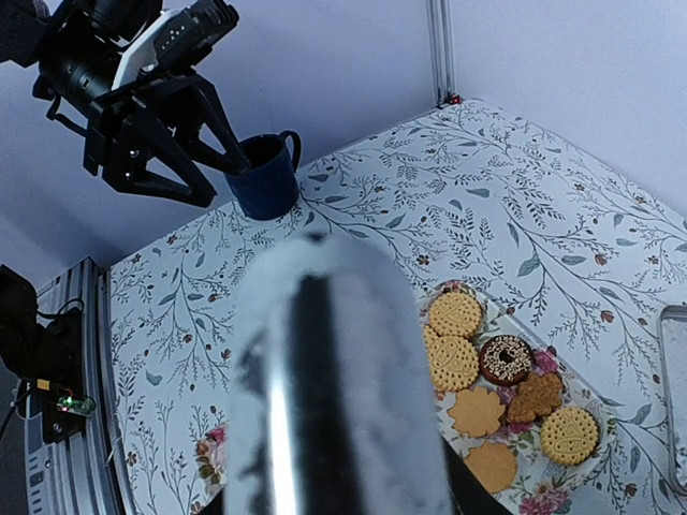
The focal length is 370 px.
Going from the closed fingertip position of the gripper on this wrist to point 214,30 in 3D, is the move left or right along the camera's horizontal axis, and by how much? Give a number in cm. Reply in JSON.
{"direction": "left", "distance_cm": 8.0}

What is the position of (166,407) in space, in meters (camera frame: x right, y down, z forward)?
(-0.176, 0.150, 0.312)

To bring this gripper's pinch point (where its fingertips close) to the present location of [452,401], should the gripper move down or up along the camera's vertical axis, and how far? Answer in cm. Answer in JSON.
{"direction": "down", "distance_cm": 6.5}

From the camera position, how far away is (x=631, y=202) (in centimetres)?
37.4

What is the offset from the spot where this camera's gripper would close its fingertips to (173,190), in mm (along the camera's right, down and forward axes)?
(-121, -97, 140)

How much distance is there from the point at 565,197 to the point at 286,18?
1.519 feet

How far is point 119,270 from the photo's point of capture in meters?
0.47

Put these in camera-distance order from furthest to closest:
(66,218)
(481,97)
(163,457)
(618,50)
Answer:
1. (481,97)
2. (66,218)
3. (618,50)
4. (163,457)

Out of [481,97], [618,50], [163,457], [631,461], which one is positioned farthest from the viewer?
[481,97]

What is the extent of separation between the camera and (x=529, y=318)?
1.012ft

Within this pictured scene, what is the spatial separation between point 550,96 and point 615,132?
0.12 m

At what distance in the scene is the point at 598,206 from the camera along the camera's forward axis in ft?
1.25

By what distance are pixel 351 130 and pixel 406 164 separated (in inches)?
7.07

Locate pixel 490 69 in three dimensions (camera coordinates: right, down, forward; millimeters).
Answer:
(255, -328, 553)

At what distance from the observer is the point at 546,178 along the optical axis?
0.43 metres

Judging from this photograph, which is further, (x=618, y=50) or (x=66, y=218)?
(x=66, y=218)

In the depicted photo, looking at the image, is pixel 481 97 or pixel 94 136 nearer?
pixel 94 136

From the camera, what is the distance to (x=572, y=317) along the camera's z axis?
297 mm

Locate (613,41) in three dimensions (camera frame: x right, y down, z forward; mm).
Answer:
(345, -275, 325)

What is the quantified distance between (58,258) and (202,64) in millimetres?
397

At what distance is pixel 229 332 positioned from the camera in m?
0.36

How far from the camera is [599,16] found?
32.0 centimetres

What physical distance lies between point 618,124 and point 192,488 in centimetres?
65.3

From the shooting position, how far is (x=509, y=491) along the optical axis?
8.27 inches

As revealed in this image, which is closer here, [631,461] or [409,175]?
[631,461]

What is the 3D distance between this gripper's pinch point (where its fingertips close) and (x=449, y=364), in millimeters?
203

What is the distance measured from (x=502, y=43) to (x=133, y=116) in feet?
1.83
